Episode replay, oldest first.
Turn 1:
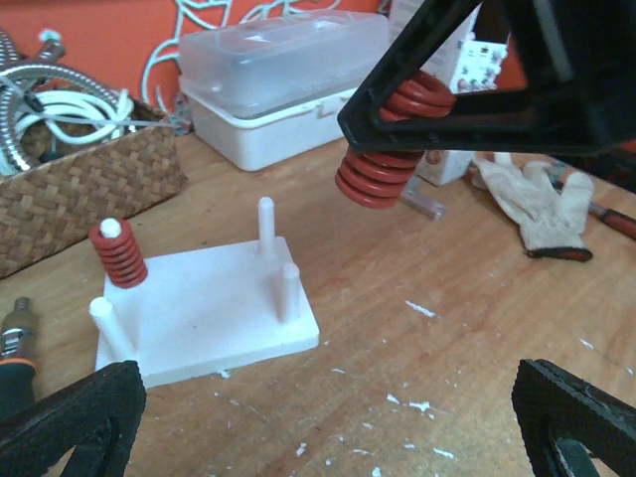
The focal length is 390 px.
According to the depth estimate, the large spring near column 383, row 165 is 14.6 cm from the camera.
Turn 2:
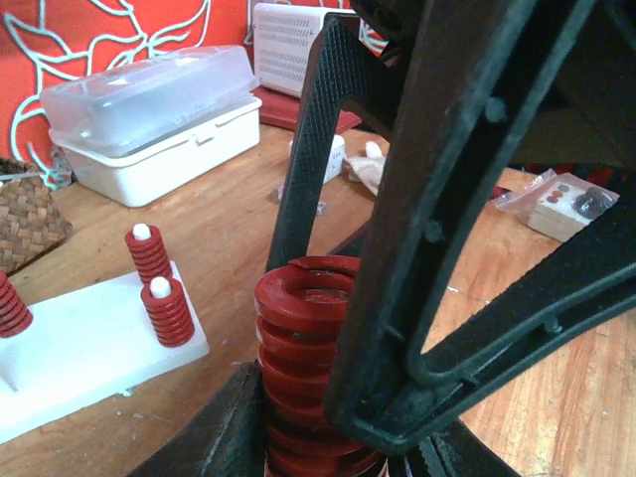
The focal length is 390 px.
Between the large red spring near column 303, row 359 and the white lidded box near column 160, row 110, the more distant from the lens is the white lidded box.
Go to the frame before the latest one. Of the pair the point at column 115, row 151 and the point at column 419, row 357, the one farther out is the point at column 115, row 151.
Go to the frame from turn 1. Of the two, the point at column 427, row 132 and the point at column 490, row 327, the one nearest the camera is the point at column 427, row 132.
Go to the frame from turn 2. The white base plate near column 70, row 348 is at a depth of 30.8 cm.
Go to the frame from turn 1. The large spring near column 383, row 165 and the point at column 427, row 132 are 2.5 cm apart.
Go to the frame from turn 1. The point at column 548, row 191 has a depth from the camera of 47.0 cm.
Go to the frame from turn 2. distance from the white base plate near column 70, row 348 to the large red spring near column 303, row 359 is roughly 32.2 cm
